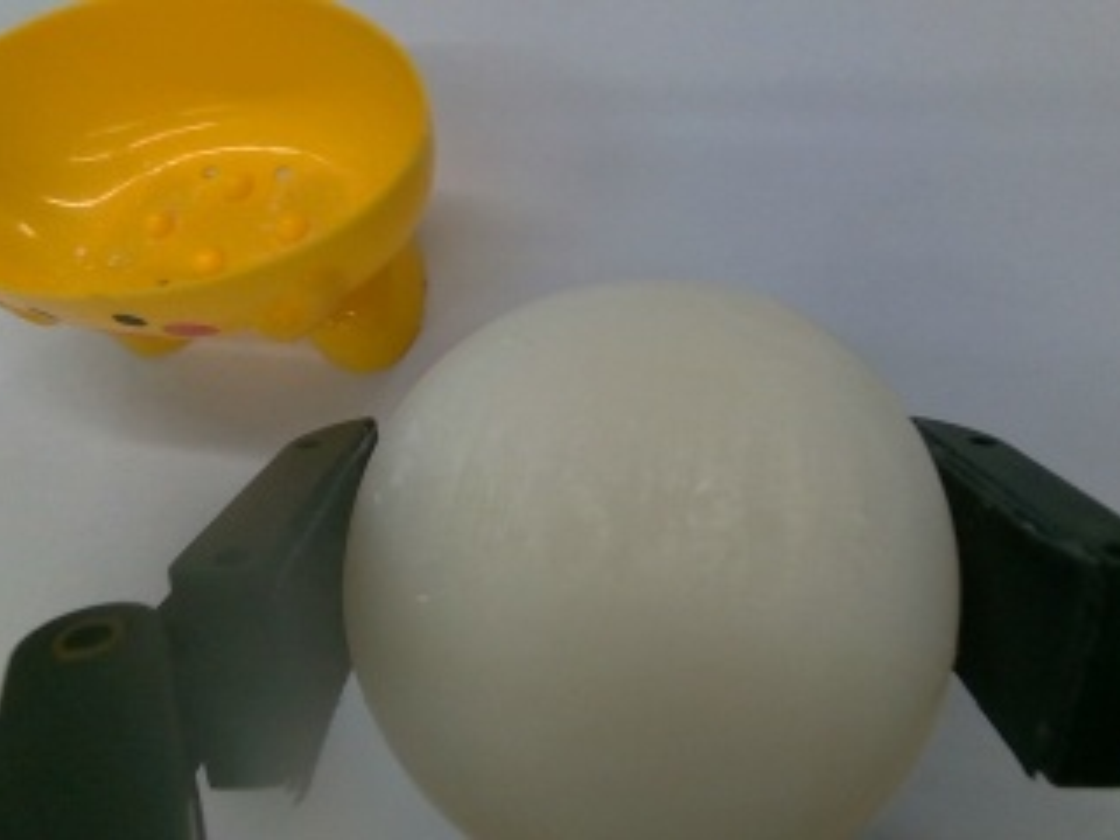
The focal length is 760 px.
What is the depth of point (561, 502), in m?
0.066
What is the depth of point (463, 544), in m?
0.066
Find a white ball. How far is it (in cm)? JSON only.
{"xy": [649, 586], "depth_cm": 6.4}
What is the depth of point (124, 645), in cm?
6.1
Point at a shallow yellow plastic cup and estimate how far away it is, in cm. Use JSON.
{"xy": [155, 173], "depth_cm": 18.4}
